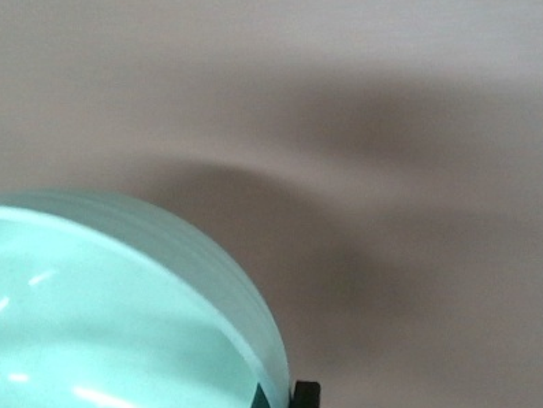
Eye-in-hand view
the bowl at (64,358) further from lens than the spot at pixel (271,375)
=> yep
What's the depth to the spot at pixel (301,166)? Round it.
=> ~0.24 metres
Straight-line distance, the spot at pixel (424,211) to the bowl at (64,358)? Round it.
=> ~0.16 metres
